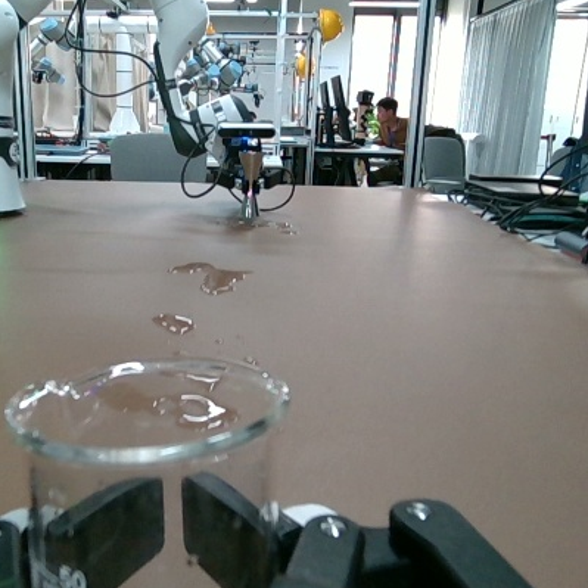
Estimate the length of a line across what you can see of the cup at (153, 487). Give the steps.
Actual size ≈ 4.2 cm
Opposite edges: (31, 487), (268, 487)
Size in pixels = 268 - 31 = 237 px
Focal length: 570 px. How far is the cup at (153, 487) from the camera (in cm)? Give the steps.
Depth = focal length × actual size / size in pixels = 570 × 4.2 / 237 = 10.1 cm
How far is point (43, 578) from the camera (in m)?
0.09
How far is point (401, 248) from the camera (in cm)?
91.8
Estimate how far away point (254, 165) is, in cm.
104.9
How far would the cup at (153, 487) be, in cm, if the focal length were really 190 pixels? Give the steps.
Depth = focal length × actual size / size in pixels = 190 × 4.2 / 237 = 3.4 cm
